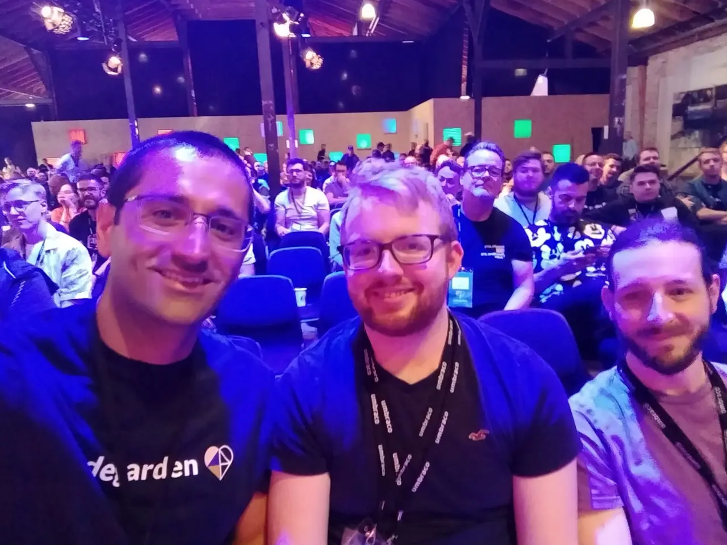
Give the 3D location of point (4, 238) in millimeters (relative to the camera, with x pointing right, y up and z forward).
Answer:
(-1911, 181, 2960)

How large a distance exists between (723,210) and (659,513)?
186 inches

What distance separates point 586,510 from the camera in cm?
124

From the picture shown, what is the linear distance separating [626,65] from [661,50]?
620cm

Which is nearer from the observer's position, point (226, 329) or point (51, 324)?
point (51, 324)

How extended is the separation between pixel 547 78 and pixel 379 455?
14.4 metres

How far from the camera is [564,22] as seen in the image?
12.0 m

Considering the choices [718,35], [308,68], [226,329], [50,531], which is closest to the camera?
[50,531]

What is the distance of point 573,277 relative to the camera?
3.14 metres

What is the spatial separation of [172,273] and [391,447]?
1.91ft

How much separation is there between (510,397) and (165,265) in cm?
76

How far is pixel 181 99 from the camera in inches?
640

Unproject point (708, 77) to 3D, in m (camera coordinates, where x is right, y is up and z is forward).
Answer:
(6.16, 3.48, 9.91)

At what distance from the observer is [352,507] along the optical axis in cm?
120

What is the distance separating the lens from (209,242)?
1.09 metres

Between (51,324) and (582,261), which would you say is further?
(582,261)

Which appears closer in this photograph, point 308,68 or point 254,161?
point 254,161

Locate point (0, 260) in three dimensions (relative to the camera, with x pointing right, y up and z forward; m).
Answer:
(-1.46, 0.05, 2.24)

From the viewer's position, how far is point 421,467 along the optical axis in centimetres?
119

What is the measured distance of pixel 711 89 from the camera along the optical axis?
32.2ft

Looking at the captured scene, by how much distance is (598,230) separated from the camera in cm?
323

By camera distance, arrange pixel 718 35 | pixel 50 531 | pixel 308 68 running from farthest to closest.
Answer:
pixel 308 68 > pixel 718 35 > pixel 50 531

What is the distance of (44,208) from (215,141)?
107 inches
